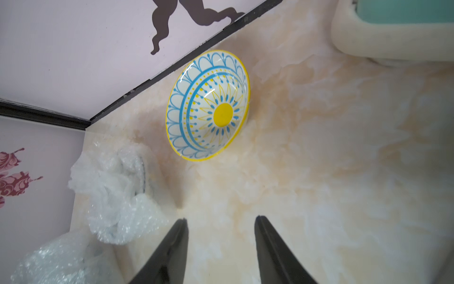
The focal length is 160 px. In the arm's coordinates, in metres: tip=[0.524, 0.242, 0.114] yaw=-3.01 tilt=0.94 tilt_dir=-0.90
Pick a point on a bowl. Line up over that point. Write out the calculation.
Bowl: at (210, 95)
Going straight down, the gripper lands at: (273, 212)
Error right in the image ≈ -0.070 m
Error up in the image ≈ 0.142 m
Image right, in the arm's axes = (cos(yaw), sin(yaw)) = (cos(-3.01), sin(-3.01)) = (-0.991, -0.131)
Image up, in the arm's axes = (-sin(yaw), cos(yaw)) = (0.131, -0.991)
Move = error right × image right + error up × image up = -0.070 × (-0.991, -0.131) + 0.142 × (0.131, -0.991) = (0.088, -0.132) m
Target = tip + move = (0.524, 0.242) + (0.088, -0.132) = (0.612, 0.110) m
Length of the move = √(0.088² + (-0.132)²) = 0.159 m
Lined up already (within 0.02 m)? 0.159 ≥ 0.02, so no
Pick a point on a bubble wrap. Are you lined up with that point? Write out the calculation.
Bubble wrap: at (120, 179)
Going straight down, the gripper lands at: (273, 212)
Error right in the image ≈ -0.171 m
Error up in the image ≈ 0.033 m
Image right, in the arm's axes = (cos(yaw), sin(yaw)) = (cos(-3.01), sin(-3.01)) = (-0.991, -0.131)
Image up, in the arm's axes = (-sin(yaw), cos(yaw)) = (0.131, -0.991)
Move = error right × image right + error up × image up = -0.171 × (-0.991, -0.131) + 0.033 × (0.131, -0.991) = (0.174, -0.010) m
Target = tip + move = (0.524, 0.242) + (0.174, -0.010) = (0.698, 0.232) m
Length of the move = √(0.174² + (-0.010)²) = 0.174 m
Lined up (within 0.02 m)? 0.174 ≥ 0.02, so no
